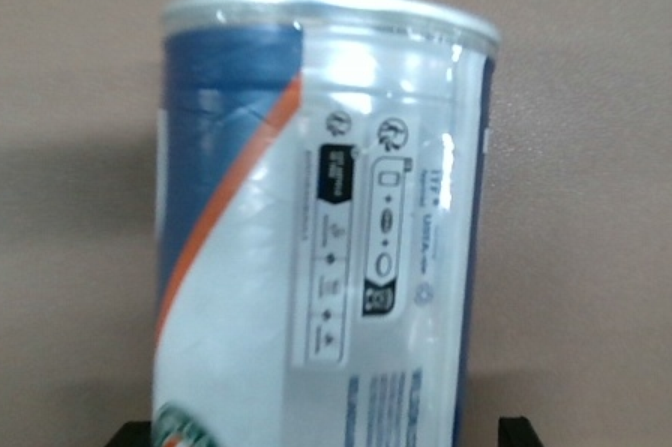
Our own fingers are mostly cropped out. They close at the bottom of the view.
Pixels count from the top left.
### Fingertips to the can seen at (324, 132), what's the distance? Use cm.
9.7 centimetres

